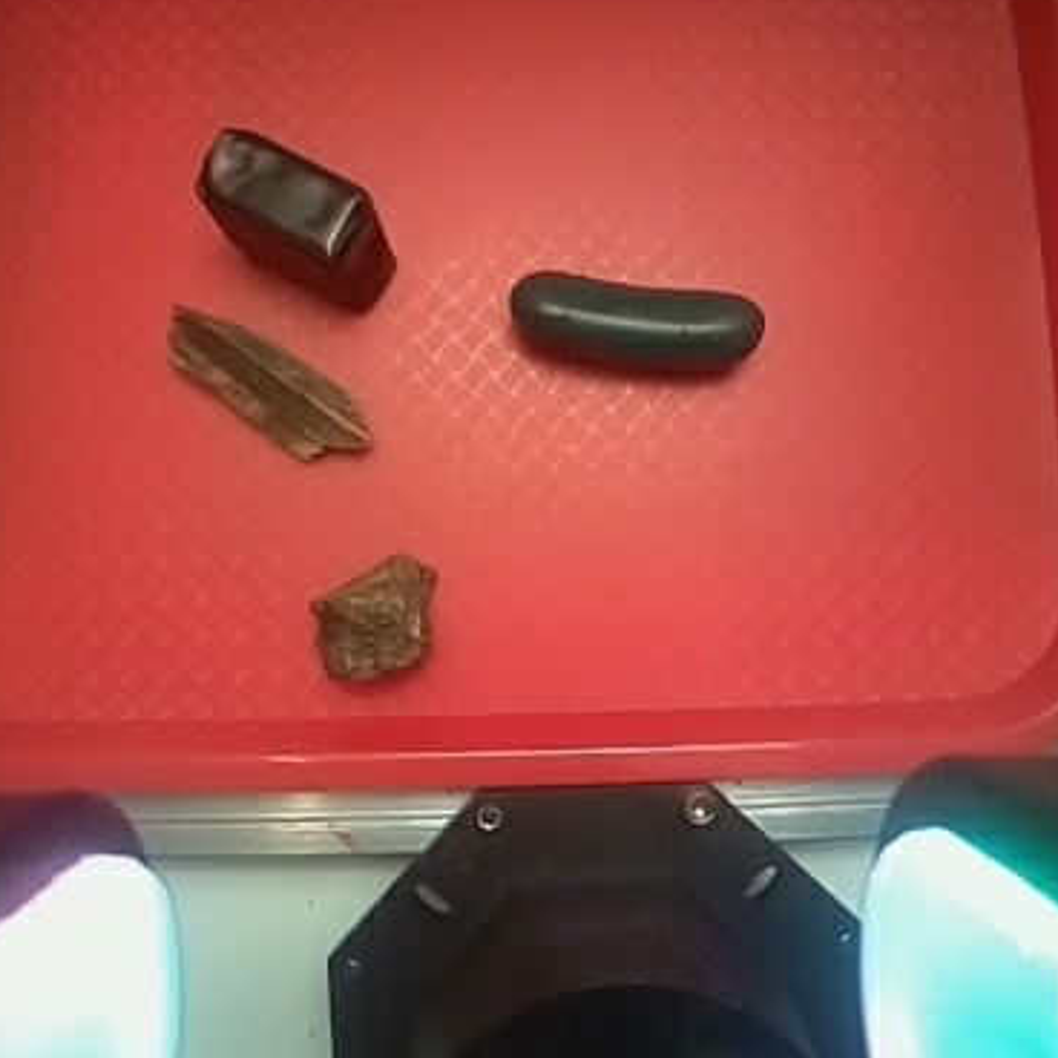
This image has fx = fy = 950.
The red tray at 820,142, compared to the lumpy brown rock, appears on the right side in the image.
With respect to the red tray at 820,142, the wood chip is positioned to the left in the frame.
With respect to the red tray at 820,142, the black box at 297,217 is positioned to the left in the frame.
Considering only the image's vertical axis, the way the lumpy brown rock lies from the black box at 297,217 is down.
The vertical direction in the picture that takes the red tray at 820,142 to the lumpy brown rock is down.
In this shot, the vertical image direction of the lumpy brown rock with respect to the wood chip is down.
